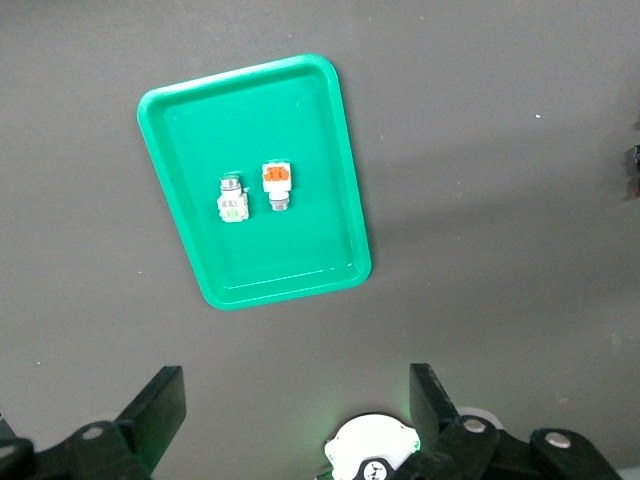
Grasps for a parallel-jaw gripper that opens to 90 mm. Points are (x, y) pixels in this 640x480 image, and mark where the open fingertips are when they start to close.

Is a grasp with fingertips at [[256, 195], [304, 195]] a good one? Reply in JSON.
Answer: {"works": true}

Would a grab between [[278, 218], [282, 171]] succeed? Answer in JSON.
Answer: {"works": false, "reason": "finger_hits_object"}

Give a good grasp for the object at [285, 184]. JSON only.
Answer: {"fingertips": [[258, 184], [298, 184]]}

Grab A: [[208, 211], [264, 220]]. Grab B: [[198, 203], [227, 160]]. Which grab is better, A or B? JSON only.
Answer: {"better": "A", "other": "slips"}

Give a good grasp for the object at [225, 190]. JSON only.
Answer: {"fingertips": [[214, 198], [254, 194]]}

